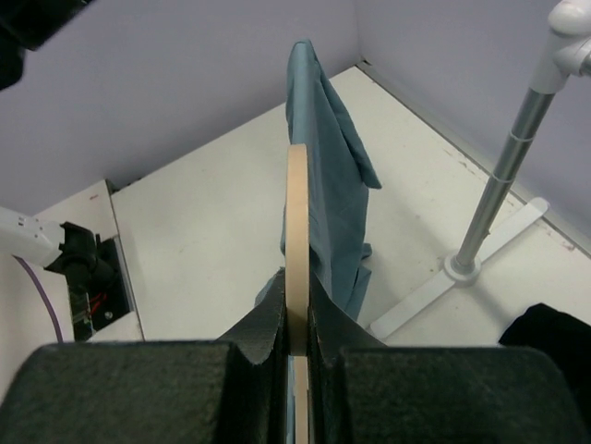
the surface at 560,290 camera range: 55 centimetres
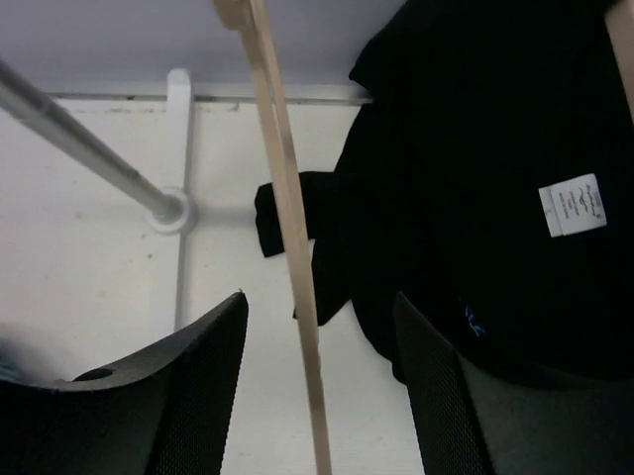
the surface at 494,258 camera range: 30 centimetres
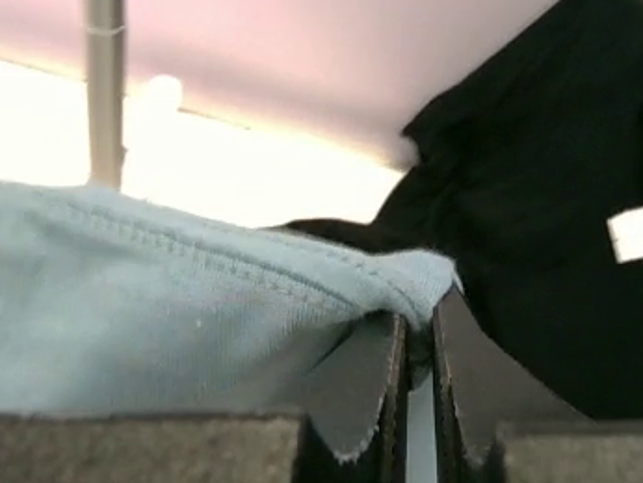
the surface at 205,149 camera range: 70 centimetres
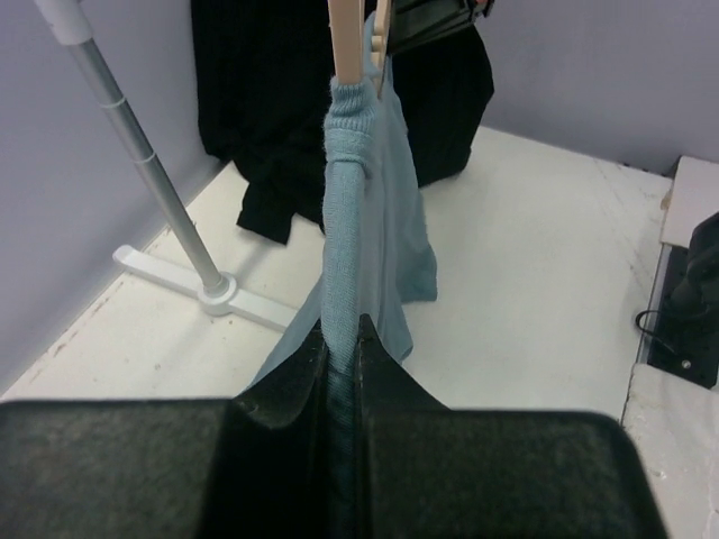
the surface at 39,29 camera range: 50 centimetres
